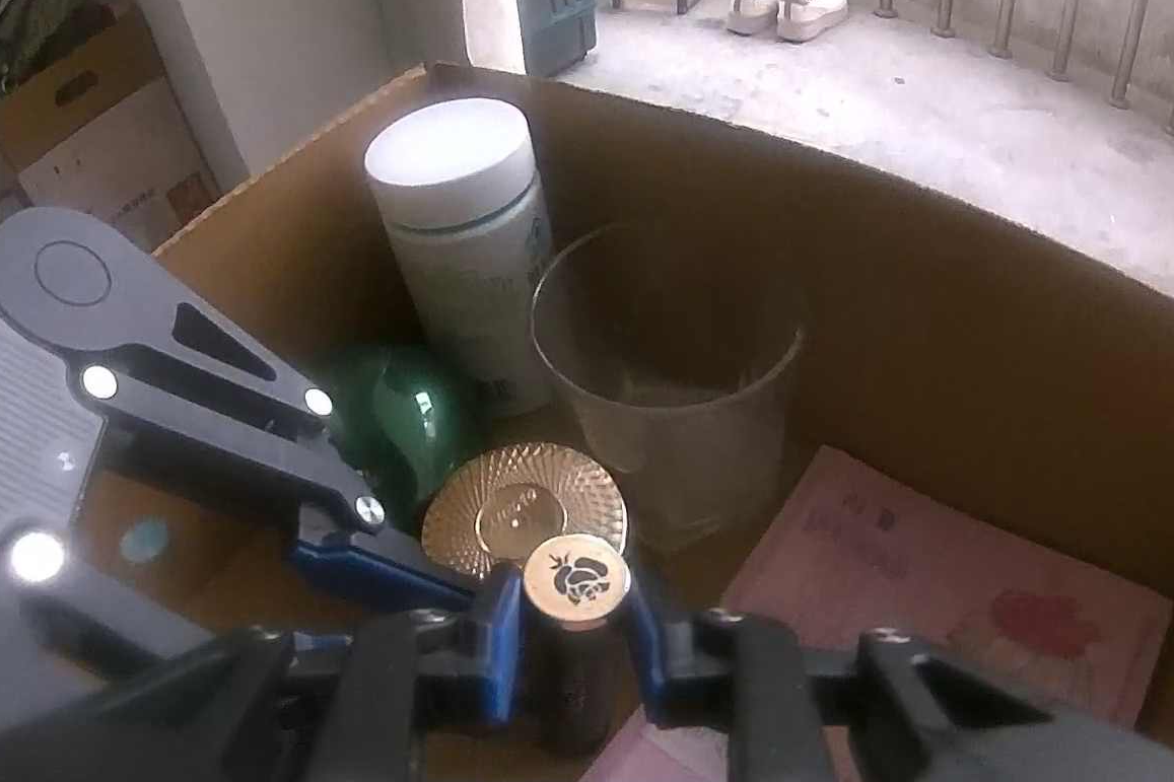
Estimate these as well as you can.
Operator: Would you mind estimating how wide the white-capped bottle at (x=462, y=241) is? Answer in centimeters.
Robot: 5.2 cm
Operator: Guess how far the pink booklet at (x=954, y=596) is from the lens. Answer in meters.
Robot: 0.212 m
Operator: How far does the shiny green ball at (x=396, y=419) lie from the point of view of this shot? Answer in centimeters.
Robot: 24.4 cm
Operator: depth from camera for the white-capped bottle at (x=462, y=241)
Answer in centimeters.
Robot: 23.0 cm
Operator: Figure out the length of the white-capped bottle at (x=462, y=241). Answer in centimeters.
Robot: 11.6 cm
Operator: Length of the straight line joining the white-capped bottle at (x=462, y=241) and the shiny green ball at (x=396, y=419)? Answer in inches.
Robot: 2.4 in
